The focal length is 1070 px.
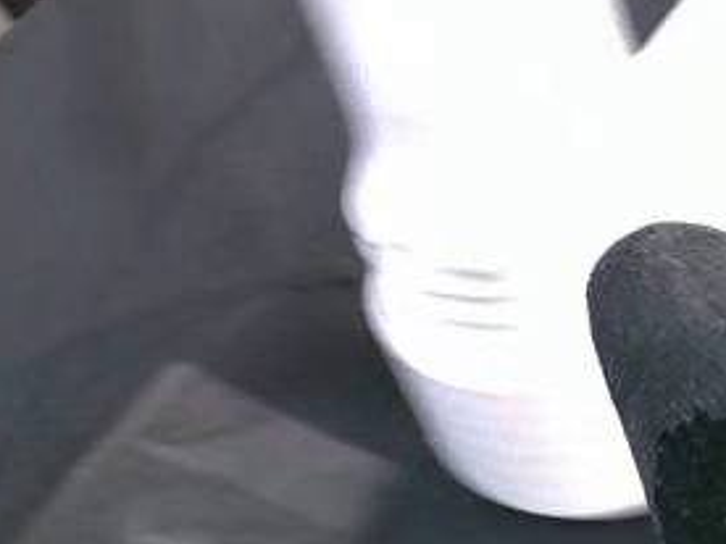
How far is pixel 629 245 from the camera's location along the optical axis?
0.329 ft

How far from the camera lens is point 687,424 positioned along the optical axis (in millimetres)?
86

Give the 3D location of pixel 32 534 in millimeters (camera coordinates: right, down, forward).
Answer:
(-80, 64, 254)

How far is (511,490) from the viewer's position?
20.6cm

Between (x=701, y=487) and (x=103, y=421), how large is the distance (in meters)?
0.211

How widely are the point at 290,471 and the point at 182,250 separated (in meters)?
0.098

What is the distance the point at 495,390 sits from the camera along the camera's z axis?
0.188 metres

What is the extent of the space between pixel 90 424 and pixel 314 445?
0.217 ft

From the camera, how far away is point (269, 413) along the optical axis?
25.9 cm

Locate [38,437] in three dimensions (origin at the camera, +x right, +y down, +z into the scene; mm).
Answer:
(-86, 45, 278)

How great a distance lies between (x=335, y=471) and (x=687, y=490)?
0.513ft

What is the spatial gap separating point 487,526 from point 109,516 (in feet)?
0.298

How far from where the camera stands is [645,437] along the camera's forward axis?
0.095 meters

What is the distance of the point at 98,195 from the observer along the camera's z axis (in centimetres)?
35.5

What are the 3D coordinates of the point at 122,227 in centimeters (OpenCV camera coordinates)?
(-7.8, -1.4, 33.8)

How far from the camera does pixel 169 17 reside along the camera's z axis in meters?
0.438

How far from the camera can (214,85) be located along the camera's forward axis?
38.4 cm

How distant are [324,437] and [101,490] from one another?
5.8 centimetres
